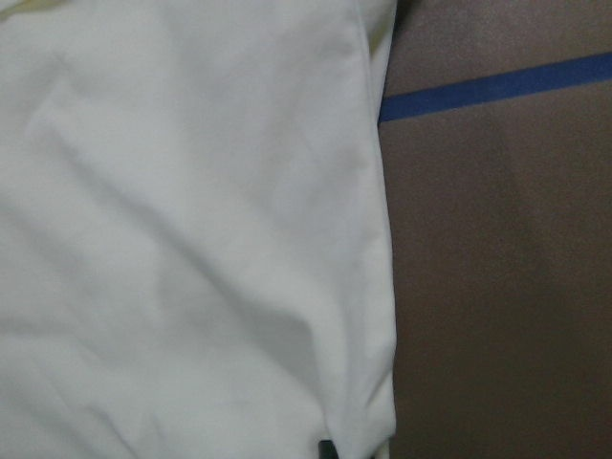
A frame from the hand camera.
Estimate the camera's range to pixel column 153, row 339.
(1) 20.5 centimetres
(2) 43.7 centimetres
1
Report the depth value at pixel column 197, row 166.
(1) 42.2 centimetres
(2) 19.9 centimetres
2
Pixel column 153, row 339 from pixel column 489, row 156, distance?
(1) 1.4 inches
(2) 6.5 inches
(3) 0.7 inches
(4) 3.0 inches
2
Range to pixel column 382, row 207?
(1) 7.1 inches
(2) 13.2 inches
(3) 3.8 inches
1
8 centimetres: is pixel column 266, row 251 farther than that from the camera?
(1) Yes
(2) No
1
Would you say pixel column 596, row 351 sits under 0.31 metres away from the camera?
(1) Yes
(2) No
1
